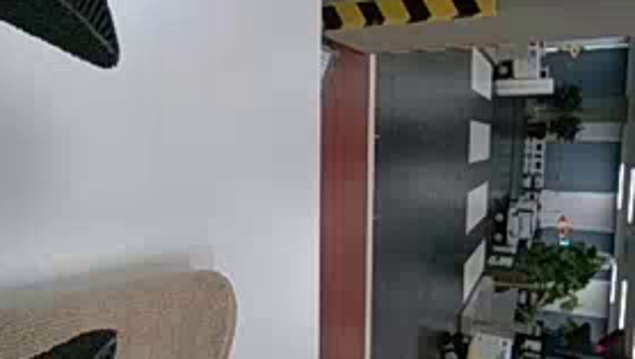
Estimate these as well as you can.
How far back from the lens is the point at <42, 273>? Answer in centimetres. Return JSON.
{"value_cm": 26.0}

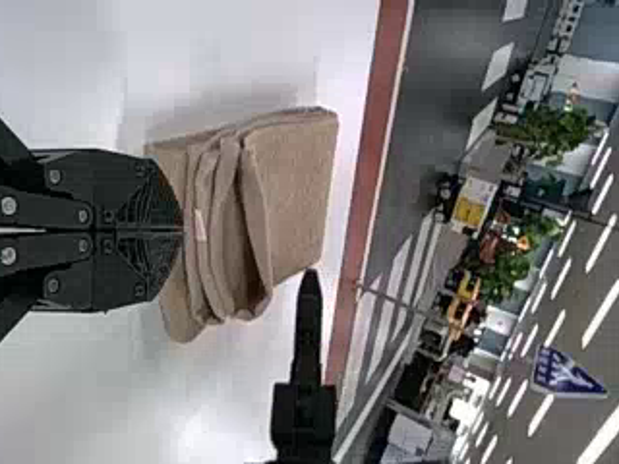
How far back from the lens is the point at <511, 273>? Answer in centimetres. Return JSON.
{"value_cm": 1036.8}

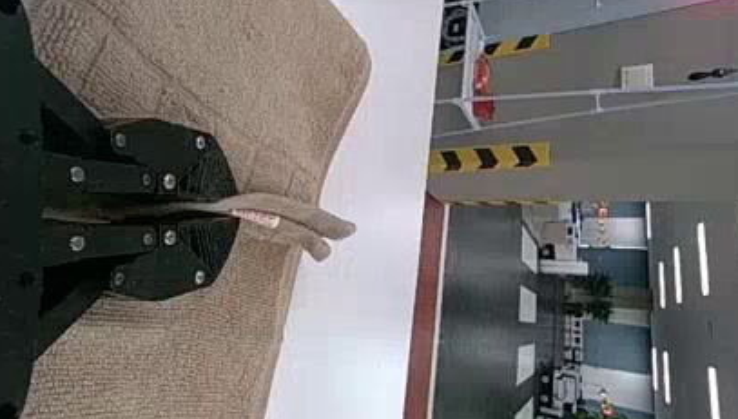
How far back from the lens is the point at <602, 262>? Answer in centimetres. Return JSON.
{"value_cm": 1273.8}

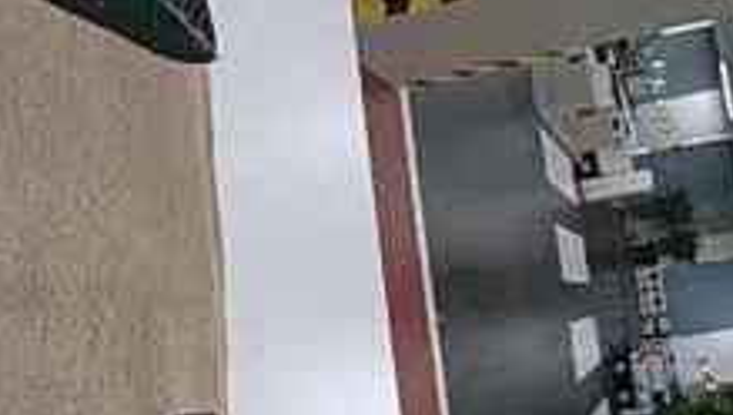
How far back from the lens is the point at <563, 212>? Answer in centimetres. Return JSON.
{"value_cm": 721.0}

